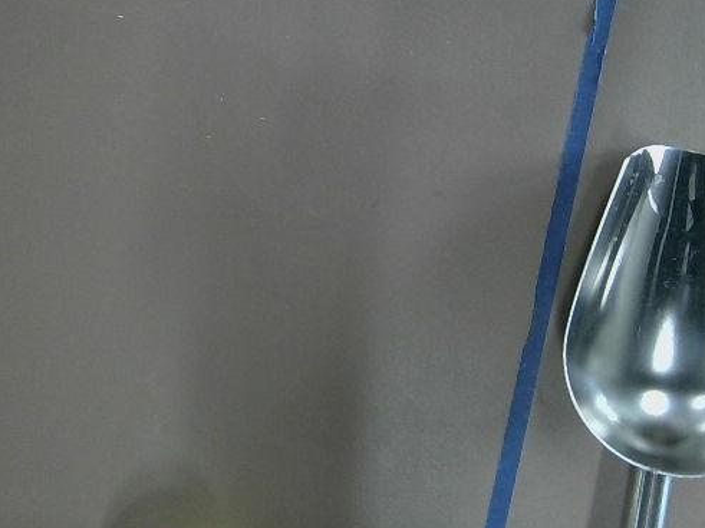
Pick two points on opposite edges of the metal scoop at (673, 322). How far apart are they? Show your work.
Real size ≈ 14.9 cm
Opposite edges: (668, 146), (679, 476)
Size in pixels = √((679 - 668)² + (476 - 146)²) = 330 px
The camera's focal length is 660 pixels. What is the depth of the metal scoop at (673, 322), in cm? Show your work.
Depth = focal length · real size / size in pixels = 660 · 14.9 / 330 = 29.8 cm
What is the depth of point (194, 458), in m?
0.348
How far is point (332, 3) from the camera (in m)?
0.335
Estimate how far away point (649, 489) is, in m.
0.319
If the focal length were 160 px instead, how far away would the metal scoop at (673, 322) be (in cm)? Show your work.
Depth = focal length · real size / size in pixels = 160 · 14.9 / 330 = 7.2 cm
